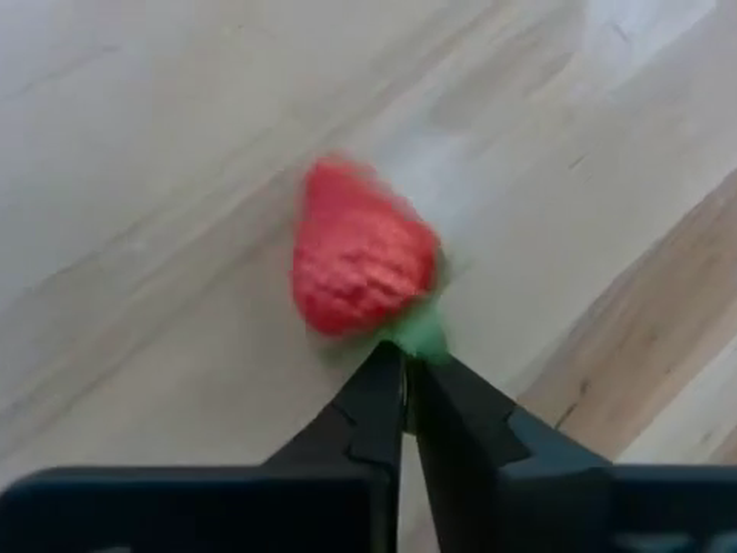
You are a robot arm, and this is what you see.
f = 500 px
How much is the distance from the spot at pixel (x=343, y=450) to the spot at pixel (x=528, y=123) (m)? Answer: 0.105 m
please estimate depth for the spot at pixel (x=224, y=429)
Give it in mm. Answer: 114 mm
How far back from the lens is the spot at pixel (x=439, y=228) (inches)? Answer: 5.0 in
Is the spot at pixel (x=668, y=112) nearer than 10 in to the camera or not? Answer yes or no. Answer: Yes
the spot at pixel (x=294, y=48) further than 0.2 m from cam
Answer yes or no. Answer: No
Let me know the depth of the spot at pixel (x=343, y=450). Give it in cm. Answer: 6.0 cm
